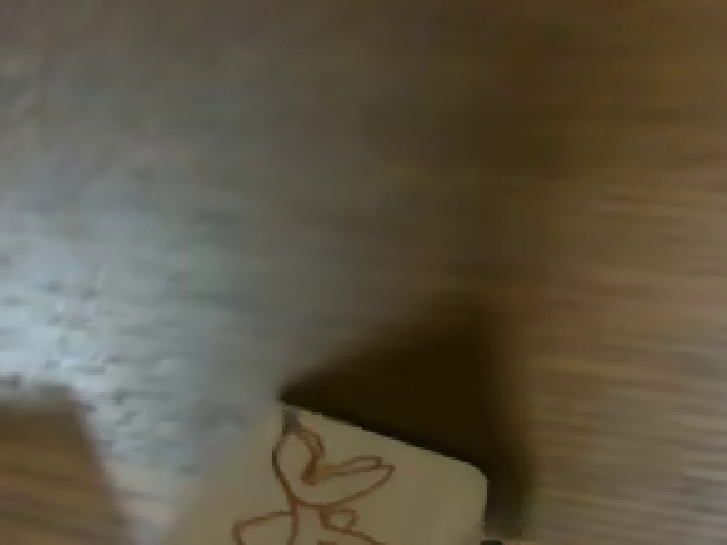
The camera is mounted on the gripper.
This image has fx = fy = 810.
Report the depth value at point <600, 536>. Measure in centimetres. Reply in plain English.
The z-distance from the camera to point <600, 536> is 10 centimetres.

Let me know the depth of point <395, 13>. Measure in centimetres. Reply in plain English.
From the lens, point <395, 13> is about 8 centimetres away.

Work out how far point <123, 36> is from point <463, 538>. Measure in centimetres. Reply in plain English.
Measured in 3D, the distance from point <123, 36> to point <463, 538> is 6 centimetres.

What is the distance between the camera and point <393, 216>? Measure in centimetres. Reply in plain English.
The distance from the camera to point <393, 216> is 9 centimetres.

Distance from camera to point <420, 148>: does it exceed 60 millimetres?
yes

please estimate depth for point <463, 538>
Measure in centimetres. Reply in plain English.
Measured from the camera, point <463, 538> is 9 centimetres away.

